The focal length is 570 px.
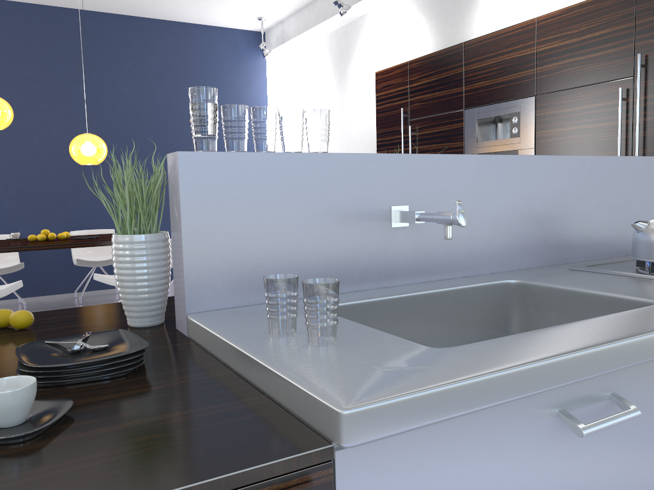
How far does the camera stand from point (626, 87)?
3.82m

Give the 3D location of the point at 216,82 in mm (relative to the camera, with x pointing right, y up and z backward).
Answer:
(-1539, 2258, -7867)

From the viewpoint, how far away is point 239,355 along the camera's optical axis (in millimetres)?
1068

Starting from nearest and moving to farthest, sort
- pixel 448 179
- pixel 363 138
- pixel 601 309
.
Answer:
pixel 601 309
pixel 448 179
pixel 363 138

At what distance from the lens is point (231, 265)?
1.42 m

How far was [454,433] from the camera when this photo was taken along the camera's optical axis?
0.88 metres

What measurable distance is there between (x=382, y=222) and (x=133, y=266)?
2.28ft

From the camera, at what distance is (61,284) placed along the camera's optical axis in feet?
23.2

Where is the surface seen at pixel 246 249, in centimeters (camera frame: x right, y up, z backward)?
(-20, -1, -144)

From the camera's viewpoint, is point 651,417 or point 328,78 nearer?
point 651,417

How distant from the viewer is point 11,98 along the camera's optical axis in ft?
21.9

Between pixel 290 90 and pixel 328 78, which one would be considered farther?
pixel 290 90

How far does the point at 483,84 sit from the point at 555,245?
10.7 ft

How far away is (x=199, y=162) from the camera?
1364 millimetres

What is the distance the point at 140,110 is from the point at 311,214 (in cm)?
655

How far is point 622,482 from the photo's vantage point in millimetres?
1113

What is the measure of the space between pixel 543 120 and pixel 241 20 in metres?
4.72

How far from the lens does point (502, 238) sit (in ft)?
6.21

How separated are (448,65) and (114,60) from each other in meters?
4.34

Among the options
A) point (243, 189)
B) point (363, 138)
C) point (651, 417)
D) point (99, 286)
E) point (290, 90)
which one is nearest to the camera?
point (651, 417)

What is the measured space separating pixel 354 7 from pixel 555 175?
4.89 metres

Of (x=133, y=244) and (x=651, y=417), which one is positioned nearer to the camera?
(x=651, y=417)

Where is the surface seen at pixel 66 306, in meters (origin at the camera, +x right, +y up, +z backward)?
(-2.89, -0.68, -6.27)
